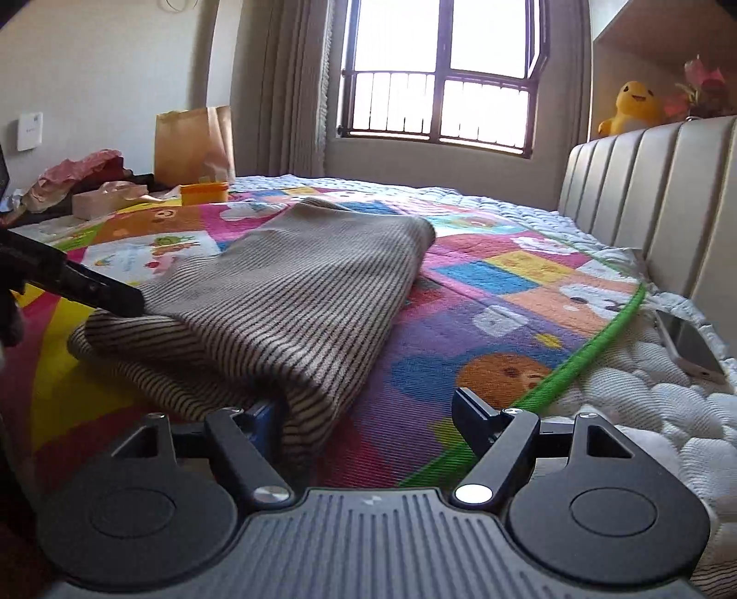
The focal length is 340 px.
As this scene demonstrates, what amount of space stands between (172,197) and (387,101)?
187.8cm

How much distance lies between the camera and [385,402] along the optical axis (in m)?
0.176

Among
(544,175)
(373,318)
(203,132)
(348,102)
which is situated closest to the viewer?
(373,318)

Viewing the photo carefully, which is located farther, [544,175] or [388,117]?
[388,117]

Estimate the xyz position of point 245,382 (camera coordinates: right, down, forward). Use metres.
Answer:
(-0.050, 0.027, 0.126)

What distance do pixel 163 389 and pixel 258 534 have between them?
12.5cm

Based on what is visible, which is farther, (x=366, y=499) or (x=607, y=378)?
(x=607, y=378)

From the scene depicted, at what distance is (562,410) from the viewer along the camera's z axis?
17.8 centimetres

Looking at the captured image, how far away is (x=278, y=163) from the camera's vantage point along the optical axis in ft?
7.733

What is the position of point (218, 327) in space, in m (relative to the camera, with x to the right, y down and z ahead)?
(-0.067, 0.006, 0.138)

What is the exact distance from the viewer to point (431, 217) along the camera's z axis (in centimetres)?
72.7

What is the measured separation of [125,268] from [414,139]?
7.353 feet

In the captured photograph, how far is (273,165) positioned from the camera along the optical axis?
2.374 meters

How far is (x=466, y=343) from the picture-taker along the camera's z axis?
232 millimetres

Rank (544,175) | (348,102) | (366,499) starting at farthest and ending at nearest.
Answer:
(348,102)
(544,175)
(366,499)

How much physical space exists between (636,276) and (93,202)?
1224mm

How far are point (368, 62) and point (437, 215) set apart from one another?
210.9cm

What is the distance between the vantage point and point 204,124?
3.412ft

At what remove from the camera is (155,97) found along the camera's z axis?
131.6 cm

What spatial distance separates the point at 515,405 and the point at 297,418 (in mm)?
125

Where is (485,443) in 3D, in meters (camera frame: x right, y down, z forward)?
(0.035, 0.042, 0.100)

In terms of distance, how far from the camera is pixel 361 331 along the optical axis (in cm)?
16.6

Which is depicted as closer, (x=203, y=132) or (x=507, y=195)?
(x=203, y=132)
